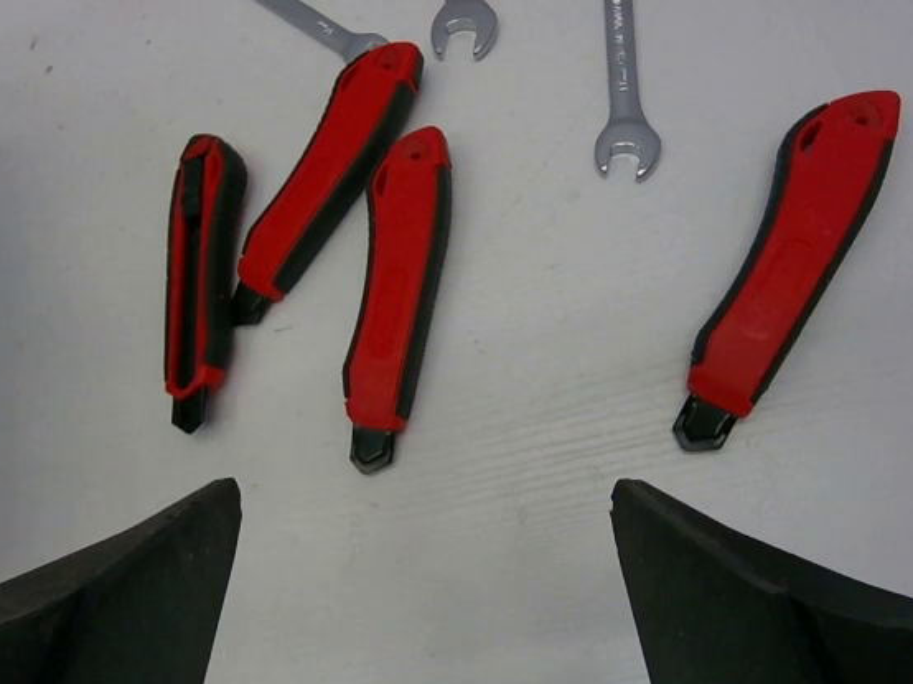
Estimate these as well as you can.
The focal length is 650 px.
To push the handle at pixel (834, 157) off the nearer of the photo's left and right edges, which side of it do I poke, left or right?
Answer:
Left
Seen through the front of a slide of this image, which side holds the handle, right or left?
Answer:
Right
